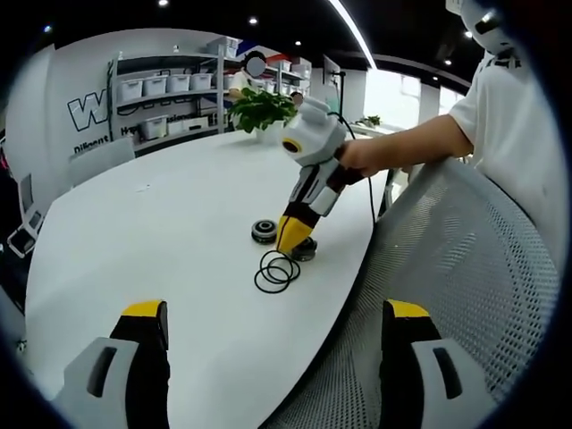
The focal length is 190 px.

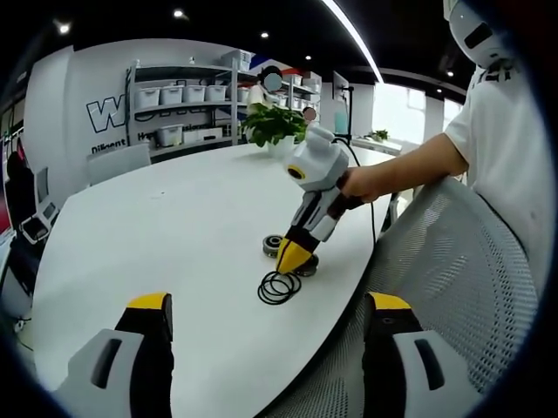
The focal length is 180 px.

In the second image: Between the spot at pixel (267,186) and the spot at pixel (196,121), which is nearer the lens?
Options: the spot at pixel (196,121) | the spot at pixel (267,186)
the spot at pixel (267,186)

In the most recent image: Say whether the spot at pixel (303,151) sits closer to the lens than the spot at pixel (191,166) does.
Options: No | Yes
Yes

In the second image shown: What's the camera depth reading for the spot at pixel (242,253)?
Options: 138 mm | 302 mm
302 mm

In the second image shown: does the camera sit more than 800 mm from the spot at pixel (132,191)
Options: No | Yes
No

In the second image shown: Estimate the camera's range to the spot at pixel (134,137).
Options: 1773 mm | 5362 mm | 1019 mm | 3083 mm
1773 mm

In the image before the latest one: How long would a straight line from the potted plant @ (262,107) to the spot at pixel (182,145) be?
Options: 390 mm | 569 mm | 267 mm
569 mm

